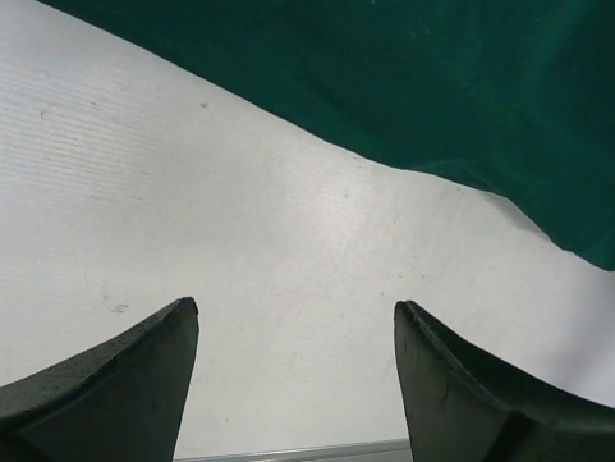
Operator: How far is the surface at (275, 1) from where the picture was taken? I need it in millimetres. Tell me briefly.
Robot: It's 238mm away.
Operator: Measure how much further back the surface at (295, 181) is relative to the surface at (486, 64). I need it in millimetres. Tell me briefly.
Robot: By about 45mm.
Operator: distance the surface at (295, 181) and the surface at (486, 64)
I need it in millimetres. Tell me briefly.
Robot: ~123mm
